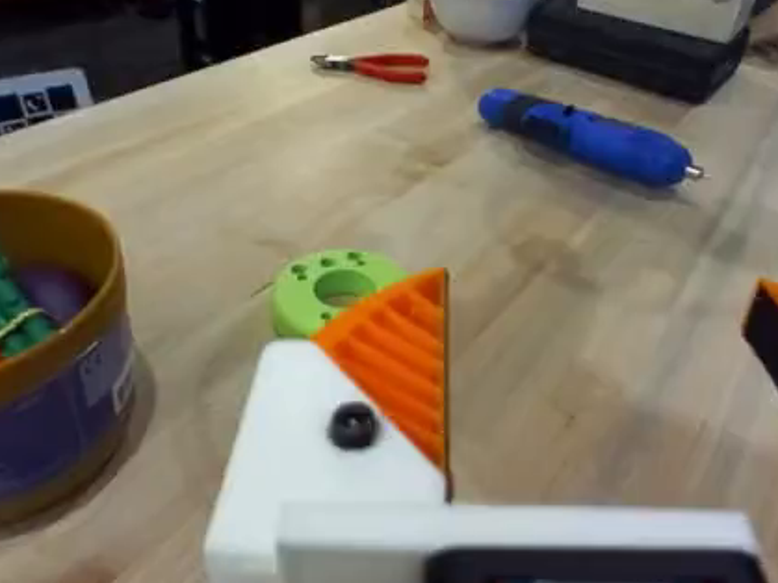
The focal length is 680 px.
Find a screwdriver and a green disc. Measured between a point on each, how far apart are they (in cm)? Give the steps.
Screwdriver: at (626, 149), depth ~ 57.8 cm
Green disc: at (325, 279), depth ~ 42.6 cm
Offset in the image plane ~ 25.6 cm
Depth offset = 57.8 - 42.6 = 15.2 cm
Straight-line distance = sqrt(offset in the image plane**2 + depth offset**2) = sqrt(25.6**2 + 15.2**2) = 29.8 cm
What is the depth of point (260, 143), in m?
0.600
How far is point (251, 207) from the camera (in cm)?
51.5
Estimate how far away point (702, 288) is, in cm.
47.9
